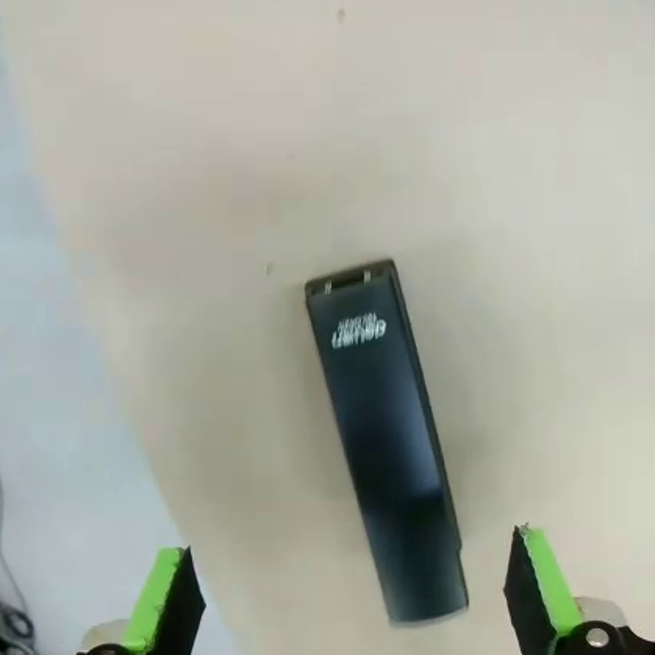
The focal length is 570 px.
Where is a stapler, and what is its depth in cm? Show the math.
Position in the image: (383, 446)
Opposite edges: (345, 456), (436, 432)
Apparent size = √((436 − 345)² + (456 − 432)²) = 94 px
Real size ≈ 2.9 cm
Distance from the camera = focal length × real size ÷ apparent size = 570 × 2.9 ÷ 94 = 17.6 cm
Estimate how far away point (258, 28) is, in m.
0.176
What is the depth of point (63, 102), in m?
0.190
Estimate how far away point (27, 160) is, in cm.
110.1
